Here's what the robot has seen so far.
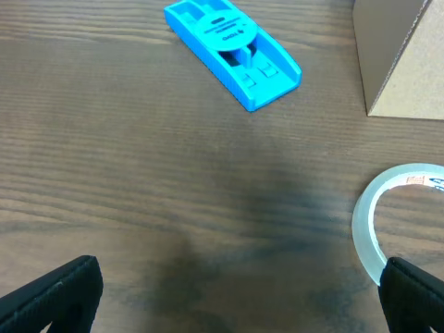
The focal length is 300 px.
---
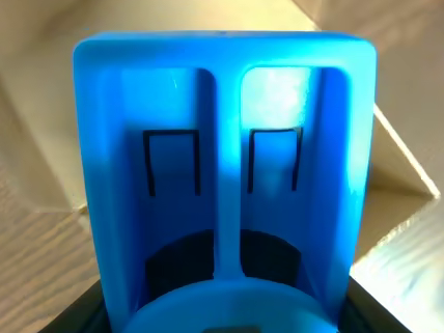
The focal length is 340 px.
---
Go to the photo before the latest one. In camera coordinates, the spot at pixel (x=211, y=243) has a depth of 7.3 inches.
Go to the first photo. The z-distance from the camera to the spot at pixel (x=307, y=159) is 8.3 inches.
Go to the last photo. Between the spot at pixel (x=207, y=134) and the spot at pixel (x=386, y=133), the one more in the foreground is the spot at pixel (x=207, y=134).
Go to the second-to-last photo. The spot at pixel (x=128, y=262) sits 7.3 inches from the camera.
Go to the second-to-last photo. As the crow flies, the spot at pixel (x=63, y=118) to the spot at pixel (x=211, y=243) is 6.4 inches.
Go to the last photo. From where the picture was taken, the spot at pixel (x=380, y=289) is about 12.4 inches away.
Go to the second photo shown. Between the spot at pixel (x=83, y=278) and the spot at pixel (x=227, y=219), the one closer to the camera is the spot at pixel (x=227, y=219).
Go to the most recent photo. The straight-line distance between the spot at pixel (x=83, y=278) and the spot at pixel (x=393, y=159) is 11.0 inches.
